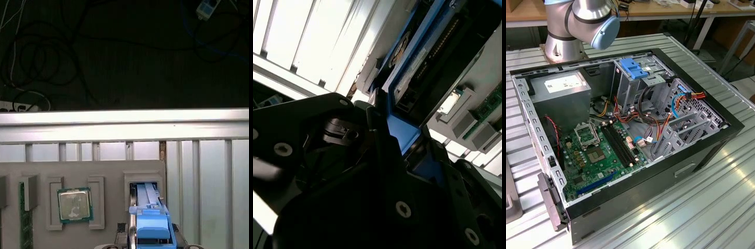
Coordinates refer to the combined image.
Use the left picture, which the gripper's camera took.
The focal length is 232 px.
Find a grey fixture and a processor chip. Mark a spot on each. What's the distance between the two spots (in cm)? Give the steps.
Grey fixture: pixel (54, 174), depth ≈ 26.5 cm
Processor chip: pixel (74, 205), depth ≈ 25.6 cm
Difference in the image plane ≈ 4.2 cm
Depth difference = 26.5 - 25.6 = 0.9 cm
Straight-line distance = sqrt(difference in the image plane^2 + depth difference^2) = sqrt(4.2^2 + 0.9^2) = 4.3 cm
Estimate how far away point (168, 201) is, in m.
0.278
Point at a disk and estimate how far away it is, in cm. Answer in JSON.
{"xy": [152, 231], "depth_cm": 12.2}
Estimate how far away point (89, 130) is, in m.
0.276
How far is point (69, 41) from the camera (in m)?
1.096
